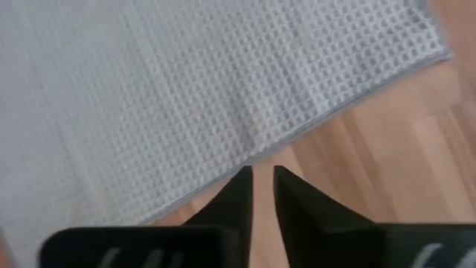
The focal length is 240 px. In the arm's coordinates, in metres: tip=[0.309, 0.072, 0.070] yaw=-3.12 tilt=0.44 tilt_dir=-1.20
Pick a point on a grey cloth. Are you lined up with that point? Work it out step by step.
Grey cloth: at (159, 89)
Spot straight below the gripper: (271, 164)
Offset right in the picture ≈ -0.092 m
Offset up in the picture ≈ 0.060 m
Picture right, in the arm's axes = (cos(yaw), sin(yaw)) = (cos(-3.12), sin(-3.12)) = (-1.000, -0.022)
Picture up, in the arm's axes = (-sin(yaw), cos(yaw)) = (0.022, -1.000)
Move = offset right × picture right + offset up × picture up = -0.092 × (-1.000, -0.022) + 0.060 × (0.022, -1.000) = (0.093, -0.058) m
Target = tip + move = (0.309, 0.072) + (0.093, -0.058) = (0.402, 0.014) m
Distance to move = √(0.093² + (-0.058)²) = 0.110 m
Lined up (within 0.02 m)? 0.110 ≥ 0.02, so no
